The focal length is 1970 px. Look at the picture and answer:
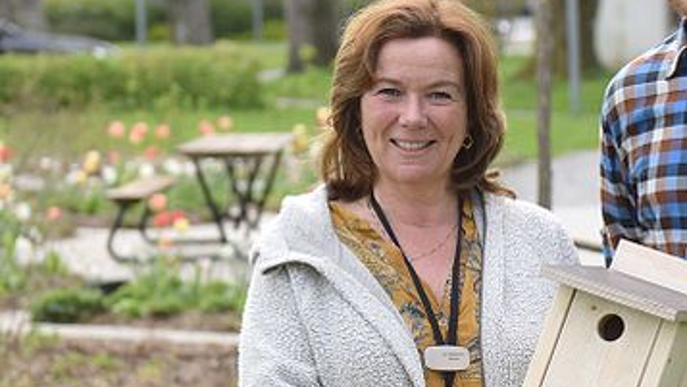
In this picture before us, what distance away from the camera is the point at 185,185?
16.2m

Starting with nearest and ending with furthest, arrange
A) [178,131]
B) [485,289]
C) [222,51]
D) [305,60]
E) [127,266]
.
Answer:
[485,289] < [127,266] < [178,131] < [222,51] < [305,60]

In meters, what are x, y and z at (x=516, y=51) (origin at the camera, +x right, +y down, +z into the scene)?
(4.60, -3.78, 52.19)

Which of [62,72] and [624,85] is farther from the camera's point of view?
[62,72]

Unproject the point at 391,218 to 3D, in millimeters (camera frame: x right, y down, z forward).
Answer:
(81, 42, 3336)

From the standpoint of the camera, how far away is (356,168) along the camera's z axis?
3.38 m

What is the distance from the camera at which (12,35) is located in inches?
1260

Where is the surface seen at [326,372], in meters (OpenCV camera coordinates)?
(-0.03, 0.29, 3.20)

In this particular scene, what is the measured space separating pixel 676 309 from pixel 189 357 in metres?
7.11

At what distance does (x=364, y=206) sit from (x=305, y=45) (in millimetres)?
29876

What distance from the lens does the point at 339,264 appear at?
10.6 ft

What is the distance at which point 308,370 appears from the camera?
10.5 feet

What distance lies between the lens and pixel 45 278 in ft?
38.9

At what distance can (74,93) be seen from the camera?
26100 millimetres

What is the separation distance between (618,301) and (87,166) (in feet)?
35.8

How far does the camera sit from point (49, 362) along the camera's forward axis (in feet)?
31.2

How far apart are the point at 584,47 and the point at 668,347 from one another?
1251 inches

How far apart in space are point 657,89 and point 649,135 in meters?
0.08

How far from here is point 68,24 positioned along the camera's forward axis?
60.7 meters

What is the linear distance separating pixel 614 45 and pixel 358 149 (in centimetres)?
3626

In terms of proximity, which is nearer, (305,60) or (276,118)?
(276,118)

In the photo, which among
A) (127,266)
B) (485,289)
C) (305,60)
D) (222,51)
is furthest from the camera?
(305,60)
